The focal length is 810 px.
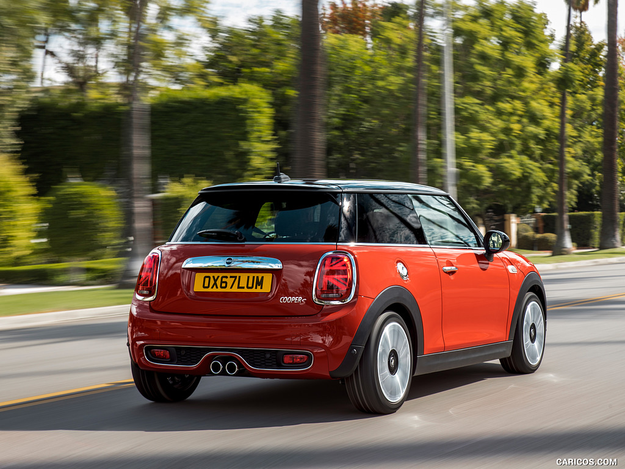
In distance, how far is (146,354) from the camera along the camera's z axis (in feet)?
18.4

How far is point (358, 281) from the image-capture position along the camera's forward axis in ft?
17.2

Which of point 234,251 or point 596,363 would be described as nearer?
point 234,251

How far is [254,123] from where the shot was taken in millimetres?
27875

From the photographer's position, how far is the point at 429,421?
5.47m

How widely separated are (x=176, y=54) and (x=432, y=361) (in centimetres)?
2071

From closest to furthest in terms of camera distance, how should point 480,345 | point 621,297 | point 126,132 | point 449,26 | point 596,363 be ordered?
point 480,345 < point 596,363 < point 621,297 < point 126,132 < point 449,26

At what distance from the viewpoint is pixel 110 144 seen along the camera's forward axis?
28.6 m

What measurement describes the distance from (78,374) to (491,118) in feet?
81.9

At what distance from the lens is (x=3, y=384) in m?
7.27

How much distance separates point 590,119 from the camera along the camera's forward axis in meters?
40.7

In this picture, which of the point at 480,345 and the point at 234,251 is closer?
the point at 234,251

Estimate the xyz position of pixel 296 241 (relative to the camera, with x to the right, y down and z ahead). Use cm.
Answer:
(-10, 5, 539)

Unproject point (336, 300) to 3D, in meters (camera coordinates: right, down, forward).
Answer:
(0.16, 0.42, 5.18)

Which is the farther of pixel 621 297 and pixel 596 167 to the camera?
pixel 596 167

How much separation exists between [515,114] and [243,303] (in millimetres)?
27868

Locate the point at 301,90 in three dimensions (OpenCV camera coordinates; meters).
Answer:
(-0.22, -2.92, 16.39)

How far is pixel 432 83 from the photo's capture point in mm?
30031

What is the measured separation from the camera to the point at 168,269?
5.59m

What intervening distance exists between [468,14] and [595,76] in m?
21.6

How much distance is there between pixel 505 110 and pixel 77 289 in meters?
18.7

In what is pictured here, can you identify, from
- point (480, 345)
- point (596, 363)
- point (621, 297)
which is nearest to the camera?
point (480, 345)

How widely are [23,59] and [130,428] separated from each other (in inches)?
670
